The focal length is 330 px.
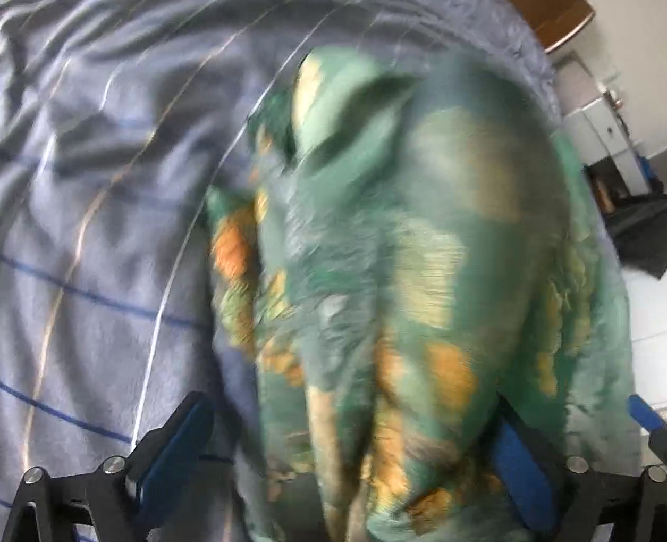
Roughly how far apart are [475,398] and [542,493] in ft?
0.104

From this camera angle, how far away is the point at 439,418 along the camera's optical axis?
2.76 inches

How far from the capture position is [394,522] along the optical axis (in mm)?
70

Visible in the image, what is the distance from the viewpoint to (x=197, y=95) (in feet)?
0.539

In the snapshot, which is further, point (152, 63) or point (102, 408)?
point (152, 63)

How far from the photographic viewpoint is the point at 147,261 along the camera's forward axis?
123mm

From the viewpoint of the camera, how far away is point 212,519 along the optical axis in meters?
0.096

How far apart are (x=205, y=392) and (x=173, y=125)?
0.451 feet

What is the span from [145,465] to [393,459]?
6.4 cm

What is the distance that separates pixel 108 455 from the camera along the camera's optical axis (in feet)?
0.283

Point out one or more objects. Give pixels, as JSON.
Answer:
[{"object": "striped grey-blue bed sheet", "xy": [51, 218]}, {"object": "dark bag", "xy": [652, 228]}]

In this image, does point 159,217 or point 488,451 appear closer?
point 488,451

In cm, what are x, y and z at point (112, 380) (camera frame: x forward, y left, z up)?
(9.9, 8.4, -3.9)

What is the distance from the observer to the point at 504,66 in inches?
29.21

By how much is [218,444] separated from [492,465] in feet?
0.327

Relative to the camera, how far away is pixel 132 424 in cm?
9.6

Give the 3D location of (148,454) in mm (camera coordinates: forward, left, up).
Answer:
(65, 48, -46)

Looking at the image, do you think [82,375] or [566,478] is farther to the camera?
[82,375]
